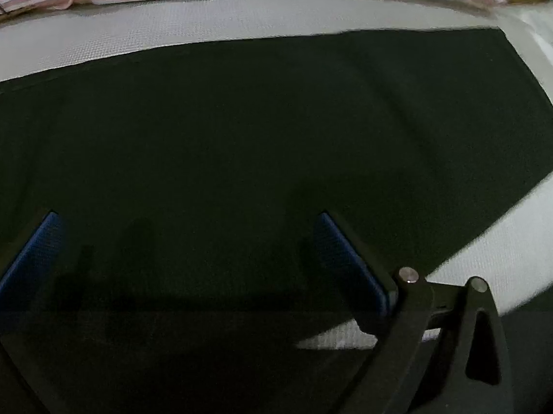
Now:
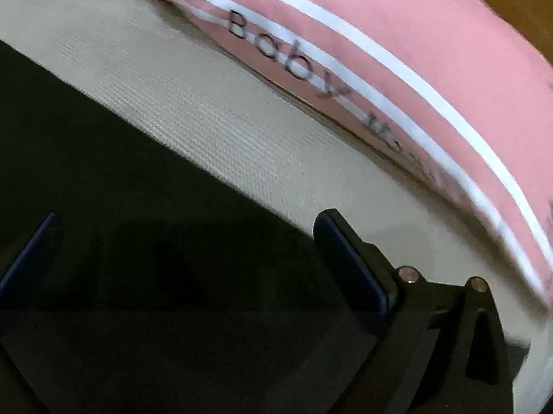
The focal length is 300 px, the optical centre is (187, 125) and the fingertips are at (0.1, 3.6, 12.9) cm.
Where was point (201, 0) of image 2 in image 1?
out of view
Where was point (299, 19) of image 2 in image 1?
out of view
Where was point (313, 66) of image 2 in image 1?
out of view
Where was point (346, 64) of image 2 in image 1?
out of view
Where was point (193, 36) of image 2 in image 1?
[110, 10]
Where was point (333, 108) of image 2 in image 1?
out of view
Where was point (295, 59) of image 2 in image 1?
out of view
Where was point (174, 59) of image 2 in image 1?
[110, 23]
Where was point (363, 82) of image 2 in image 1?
out of view
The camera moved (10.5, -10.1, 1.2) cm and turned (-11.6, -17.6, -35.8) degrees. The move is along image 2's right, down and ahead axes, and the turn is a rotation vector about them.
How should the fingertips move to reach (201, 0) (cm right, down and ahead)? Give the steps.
In image 1: out of view, so can't triangulate
Depth by eye ≈ 20.8 cm
Right of the camera ≈ 1.0 cm
Down from the camera ≈ -9.3 cm
From the fingertips = (right, down, depth) - fingertips = (1.0, -9.3, 20.8) - (0.1, 3.6, 12.9) = (0.9, -12.9, 7.9) cm
If I closed now, would that point be between the fingertips? no
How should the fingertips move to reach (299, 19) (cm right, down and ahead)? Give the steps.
In image 1: out of view, so can't triangulate
Depth by eye ≈ 16.8 cm
Right of the camera ≈ 6.9 cm
Down from the camera ≈ -6.5 cm
From the fingertips = (right, down, depth) - fingertips = (6.9, -6.5, 16.8) - (0.1, 3.6, 12.9) = (6.8, -10.1, 3.9) cm
If I closed now, would that point be between the fingertips? no
